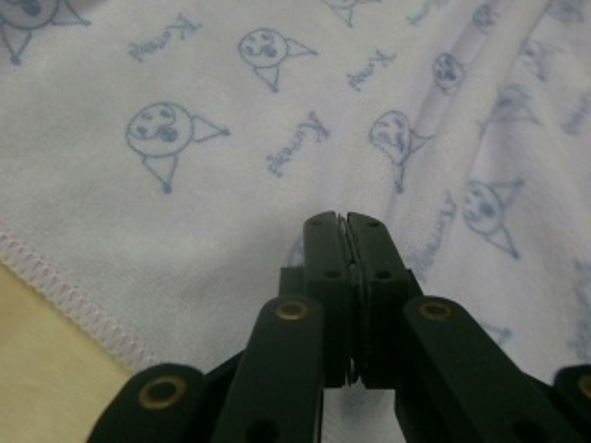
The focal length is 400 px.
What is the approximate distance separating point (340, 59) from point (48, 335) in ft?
0.478

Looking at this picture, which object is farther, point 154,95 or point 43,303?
point 154,95

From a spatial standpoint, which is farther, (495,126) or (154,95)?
(495,126)

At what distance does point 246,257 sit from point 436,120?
0.104 metres

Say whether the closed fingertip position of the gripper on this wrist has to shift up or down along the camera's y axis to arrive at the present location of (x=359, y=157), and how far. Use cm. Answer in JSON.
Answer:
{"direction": "up", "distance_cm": 2.9}

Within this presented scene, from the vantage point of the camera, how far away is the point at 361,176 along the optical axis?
0.139m

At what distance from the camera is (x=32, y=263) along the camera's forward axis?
0.100 m

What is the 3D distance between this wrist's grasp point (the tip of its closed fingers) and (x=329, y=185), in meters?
0.030

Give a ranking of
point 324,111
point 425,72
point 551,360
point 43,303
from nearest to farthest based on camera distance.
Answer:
point 43,303, point 551,360, point 324,111, point 425,72

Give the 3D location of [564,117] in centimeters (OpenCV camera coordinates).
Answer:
(13.2, -5.1, 19.2)

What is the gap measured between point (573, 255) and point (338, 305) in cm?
12.1

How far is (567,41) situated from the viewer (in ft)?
0.701

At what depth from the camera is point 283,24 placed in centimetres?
17.1

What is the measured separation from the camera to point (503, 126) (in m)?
0.178

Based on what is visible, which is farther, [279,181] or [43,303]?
[279,181]

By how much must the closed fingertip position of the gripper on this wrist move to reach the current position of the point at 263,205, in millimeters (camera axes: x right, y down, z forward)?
(-23, -11, 15)

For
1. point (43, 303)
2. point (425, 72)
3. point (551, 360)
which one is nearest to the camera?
point (43, 303)

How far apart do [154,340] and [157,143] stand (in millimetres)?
65

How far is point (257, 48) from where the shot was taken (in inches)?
6.36

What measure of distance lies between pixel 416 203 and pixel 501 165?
5.7 centimetres

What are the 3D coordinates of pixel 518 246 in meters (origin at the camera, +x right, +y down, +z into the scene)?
(0.085, 0.009, 0.150)

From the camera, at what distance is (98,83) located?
0.135m

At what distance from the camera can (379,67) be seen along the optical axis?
0.174 metres

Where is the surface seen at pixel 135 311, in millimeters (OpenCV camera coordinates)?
(-40, 22, 100)

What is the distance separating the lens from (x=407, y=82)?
173 millimetres

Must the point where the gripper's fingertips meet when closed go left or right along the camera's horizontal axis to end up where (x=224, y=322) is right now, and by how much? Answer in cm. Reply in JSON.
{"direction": "left", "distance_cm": 3.1}

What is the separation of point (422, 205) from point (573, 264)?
64mm
